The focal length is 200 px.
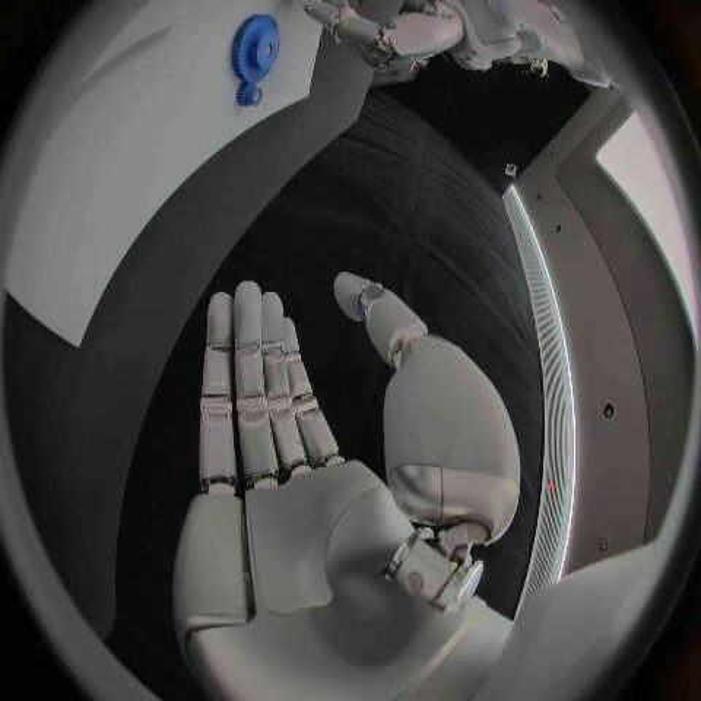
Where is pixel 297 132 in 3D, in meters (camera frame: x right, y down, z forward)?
(-0.082, -0.298, 0.252)

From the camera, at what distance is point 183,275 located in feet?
0.571

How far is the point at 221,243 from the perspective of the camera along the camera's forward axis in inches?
8.86

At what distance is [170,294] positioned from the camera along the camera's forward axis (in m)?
0.164

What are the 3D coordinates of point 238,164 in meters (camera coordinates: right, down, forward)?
(-0.128, -0.178, 0.175)

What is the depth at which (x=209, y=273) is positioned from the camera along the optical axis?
22.8cm

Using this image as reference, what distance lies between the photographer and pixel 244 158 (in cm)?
17.9

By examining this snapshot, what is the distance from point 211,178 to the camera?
0.483 feet

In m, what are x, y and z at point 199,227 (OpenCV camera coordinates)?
(-0.162, -0.109, 0.167)

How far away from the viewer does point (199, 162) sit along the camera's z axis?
0.121 m

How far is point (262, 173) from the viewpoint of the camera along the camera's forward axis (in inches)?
9.16

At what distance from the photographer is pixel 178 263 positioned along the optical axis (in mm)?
159

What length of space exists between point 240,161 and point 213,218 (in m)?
0.064
